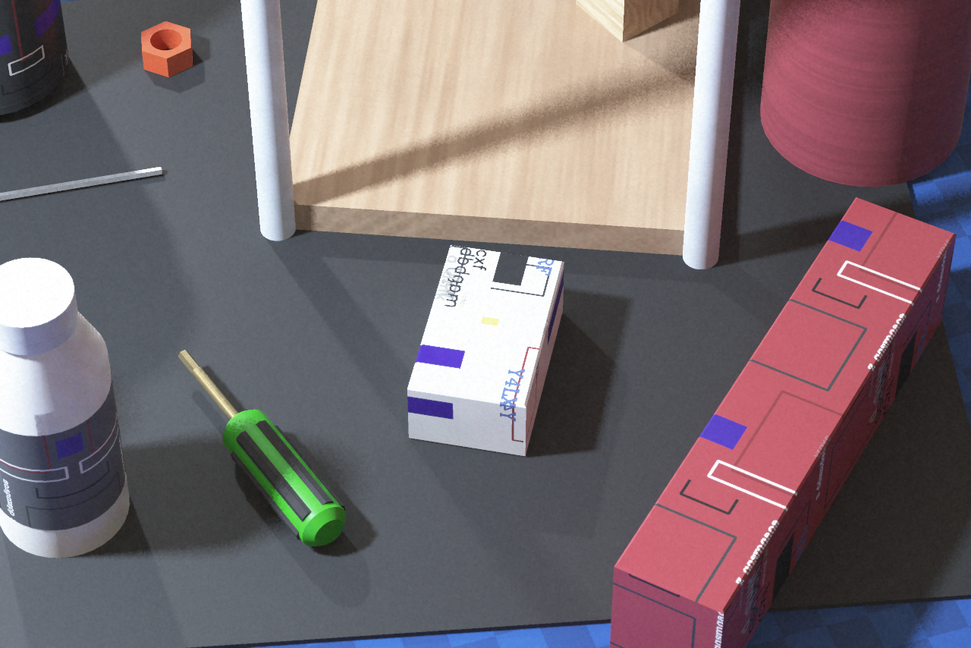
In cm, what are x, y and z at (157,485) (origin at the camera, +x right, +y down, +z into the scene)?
(-11.3, 5.6, 97.5)

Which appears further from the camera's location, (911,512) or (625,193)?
(625,193)

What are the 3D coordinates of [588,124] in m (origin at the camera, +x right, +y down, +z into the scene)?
(0.039, -0.076, 1.078)

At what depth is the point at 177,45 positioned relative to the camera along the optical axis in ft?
3.689

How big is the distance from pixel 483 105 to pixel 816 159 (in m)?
0.129

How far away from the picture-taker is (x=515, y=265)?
1.008 meters

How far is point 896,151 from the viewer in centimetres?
106.1

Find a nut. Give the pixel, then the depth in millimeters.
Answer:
[167,40], 1124 millimeters

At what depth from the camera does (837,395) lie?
3.088ft

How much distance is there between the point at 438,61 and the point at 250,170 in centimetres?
8.6

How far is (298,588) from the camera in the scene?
94.5cm

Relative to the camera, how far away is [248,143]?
1.090 metres

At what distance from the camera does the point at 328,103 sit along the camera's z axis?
1.086 meters

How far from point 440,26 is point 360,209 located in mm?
105

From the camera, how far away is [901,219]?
0.997m

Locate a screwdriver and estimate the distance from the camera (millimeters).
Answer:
[277,469], 957 millimeters

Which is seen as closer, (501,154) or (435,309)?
(435,309)

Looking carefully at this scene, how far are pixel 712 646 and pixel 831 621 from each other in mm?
60

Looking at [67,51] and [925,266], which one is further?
[67,51]
